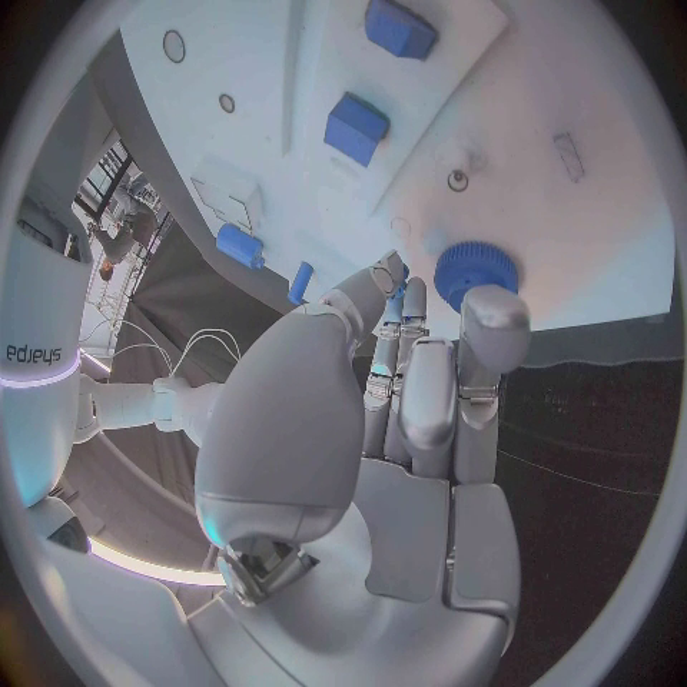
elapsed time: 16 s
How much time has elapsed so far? 16 seconds have elapsed.
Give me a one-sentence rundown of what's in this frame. A grey robotic hand reaches toward a white table with several blue parts on it, with a dark floor and some room clutter in the background.
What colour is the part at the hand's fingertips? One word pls Blue
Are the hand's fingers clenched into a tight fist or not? No, they aren't clenched into a tight fist.
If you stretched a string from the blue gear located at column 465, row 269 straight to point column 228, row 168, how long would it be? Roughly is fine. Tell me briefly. Around 20 cm, point to point.
